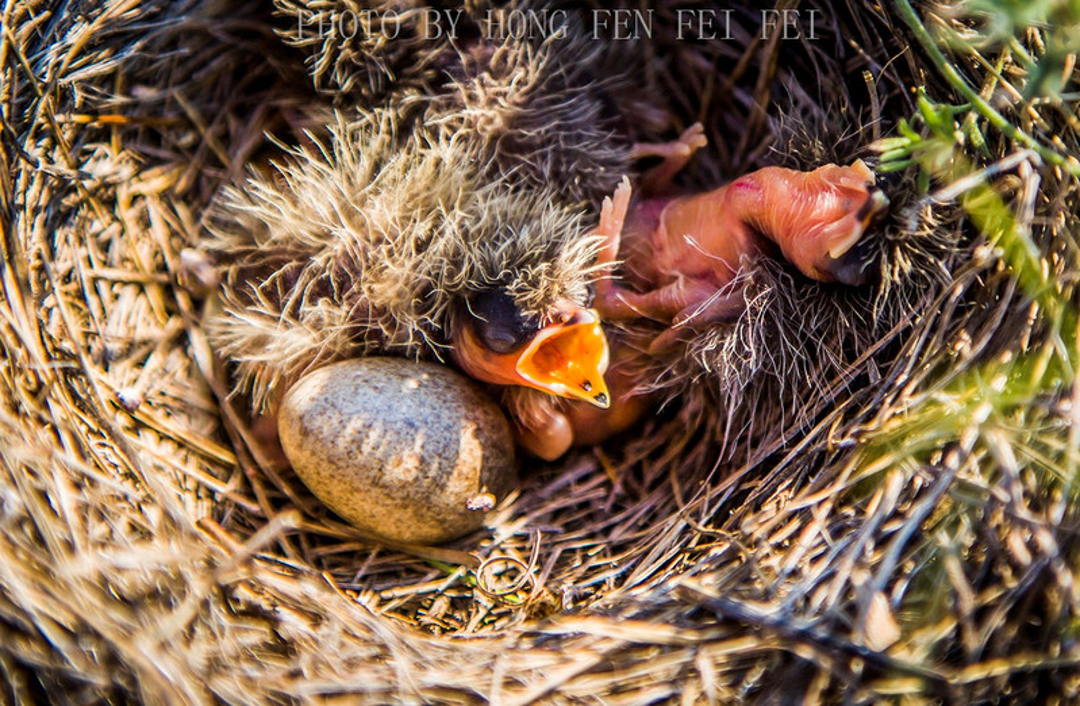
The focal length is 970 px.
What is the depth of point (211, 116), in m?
0.107
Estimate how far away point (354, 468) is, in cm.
8.7
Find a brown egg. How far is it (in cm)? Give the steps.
Pixel: (399, 448)
Opposite edges: (283, 407), (512, 483)
Apparent span = √((512 − 283)² + (483 − 407)²) = 241 px
Actual span ≈ 2.2 cm
Depth = focal length × actual span ÷ apparent span = 970 × 2.2 ÷ 241 = 8.9 cm
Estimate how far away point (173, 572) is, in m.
0.077
